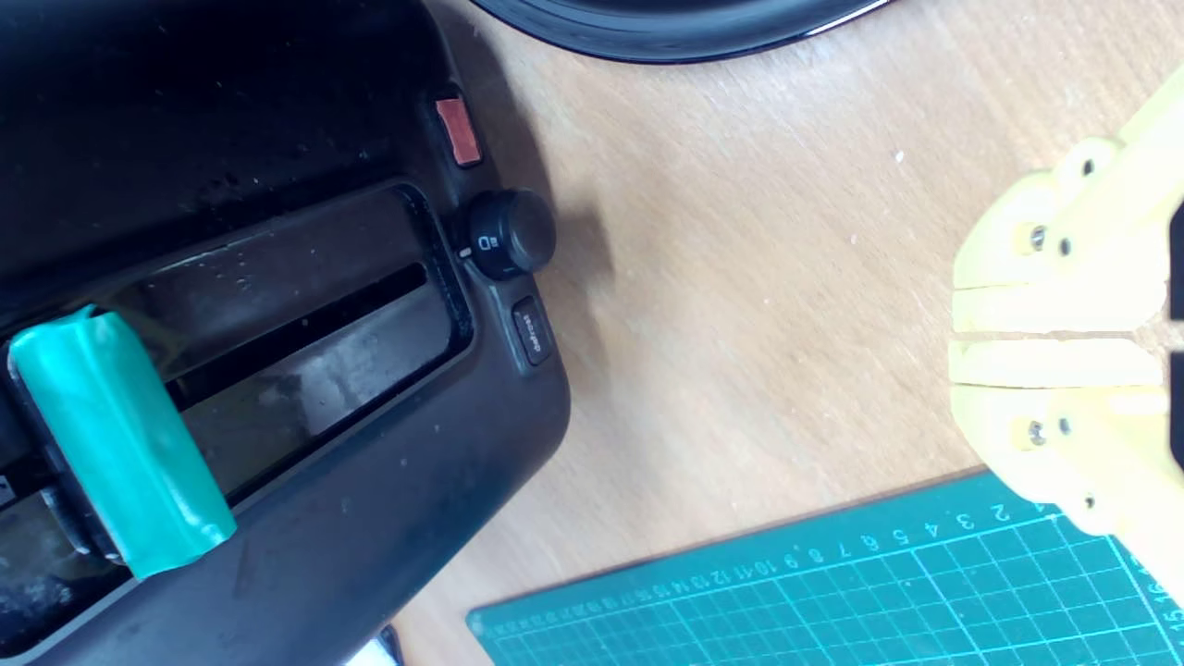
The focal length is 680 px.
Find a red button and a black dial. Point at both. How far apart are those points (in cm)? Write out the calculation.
Red button: pixel (457, 129), depth ≈ 27.7 cm
Black dial: pixel (510, 233), depth ≈ 26.1 cm
Offset across the image ≈ 5.0 cm
Depth offset = 27.7 - 26.1 = 1.6 cm
Straight-line distance = √(offset across the image² + depth offset²) = √(5.0² + 1.6²) = 5.2 cm
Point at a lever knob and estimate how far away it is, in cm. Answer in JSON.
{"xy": [121, 436], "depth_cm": 14.3}
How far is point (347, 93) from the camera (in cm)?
23.2
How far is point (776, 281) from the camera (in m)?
0.281
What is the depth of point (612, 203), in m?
0.306
